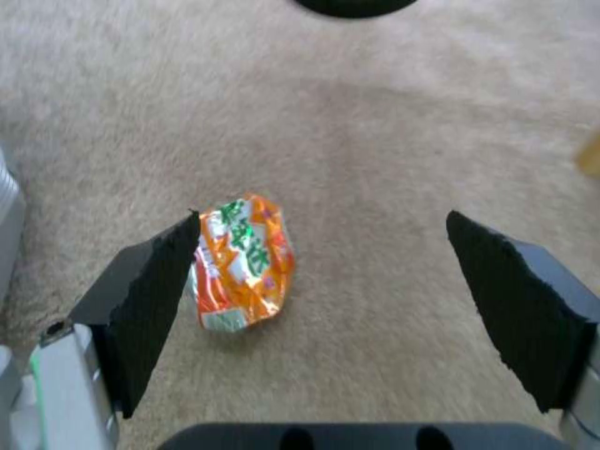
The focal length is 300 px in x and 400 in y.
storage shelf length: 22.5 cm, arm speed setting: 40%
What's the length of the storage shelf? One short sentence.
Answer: The storage shelf is 22.5 cm long.
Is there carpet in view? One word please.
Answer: Yes
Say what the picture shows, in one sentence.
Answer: A shiny orange crinkled package with green lettering sits on beige carpet between two black gripper fingers, with a few partly visible objects at the edges.
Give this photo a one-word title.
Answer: Wrapper
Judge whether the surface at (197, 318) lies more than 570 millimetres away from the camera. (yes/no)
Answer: No
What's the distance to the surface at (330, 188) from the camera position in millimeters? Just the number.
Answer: 331
